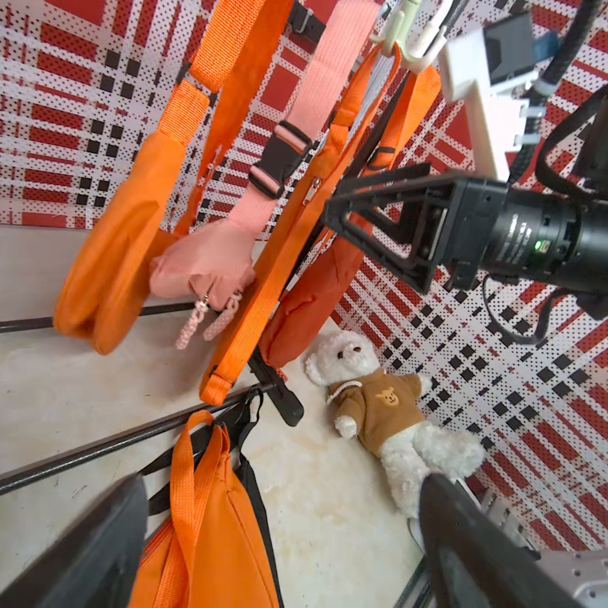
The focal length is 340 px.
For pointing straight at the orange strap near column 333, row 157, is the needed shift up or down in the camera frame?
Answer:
Up, in the camera frame.
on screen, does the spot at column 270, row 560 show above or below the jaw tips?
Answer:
The spot at column 270, row 560 appears below the jaw tips in the 2D image.
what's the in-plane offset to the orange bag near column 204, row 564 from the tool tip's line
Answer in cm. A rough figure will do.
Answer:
8 centimeters to the left and 28 centimeters down to line up with the orange bag near column 204, row 564.
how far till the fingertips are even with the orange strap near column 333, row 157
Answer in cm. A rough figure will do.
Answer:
Estimated 31 centimeters.
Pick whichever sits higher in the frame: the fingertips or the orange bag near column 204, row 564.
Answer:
The fingertips are higher in the frame.
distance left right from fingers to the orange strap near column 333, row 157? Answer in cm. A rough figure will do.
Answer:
Probably 5 centimeters to the right.
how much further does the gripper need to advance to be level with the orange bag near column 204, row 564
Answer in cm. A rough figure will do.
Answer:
Roughly 13 centimeters ahead of the tips.
